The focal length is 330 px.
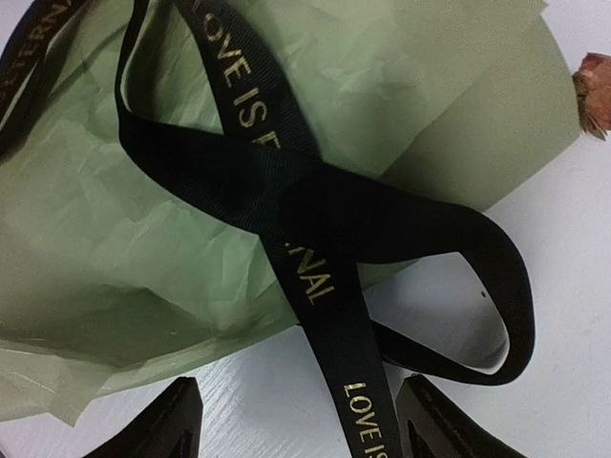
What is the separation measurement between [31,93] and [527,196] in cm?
26.3

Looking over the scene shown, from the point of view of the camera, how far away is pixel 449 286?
139mm

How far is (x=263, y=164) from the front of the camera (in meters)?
0.09

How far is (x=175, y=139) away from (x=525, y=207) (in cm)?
16.5

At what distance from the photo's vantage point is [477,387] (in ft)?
0.43

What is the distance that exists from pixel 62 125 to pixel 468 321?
0.668 ft

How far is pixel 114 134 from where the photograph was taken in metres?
0.11

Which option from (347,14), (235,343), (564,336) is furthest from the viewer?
(564,336)

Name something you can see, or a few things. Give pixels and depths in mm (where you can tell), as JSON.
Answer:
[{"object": "ribbon", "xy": [286, 191], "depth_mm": 94}, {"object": "small rust-orange bloom", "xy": [594, 91]}]

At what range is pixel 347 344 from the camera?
11.5 centimetres

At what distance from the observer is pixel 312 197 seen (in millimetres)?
95

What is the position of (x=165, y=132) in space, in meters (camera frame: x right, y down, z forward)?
(-0.045, -0.033, 0.102)

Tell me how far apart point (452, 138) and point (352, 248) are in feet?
0.27

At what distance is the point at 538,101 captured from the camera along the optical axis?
14.8cm

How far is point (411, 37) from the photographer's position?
8.3 cm

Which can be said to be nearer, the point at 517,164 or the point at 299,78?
the point at 299,78

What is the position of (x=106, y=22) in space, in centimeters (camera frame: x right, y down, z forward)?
(-9.0, -9.7, 11.5)

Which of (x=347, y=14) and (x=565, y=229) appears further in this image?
(x=565, y=229)
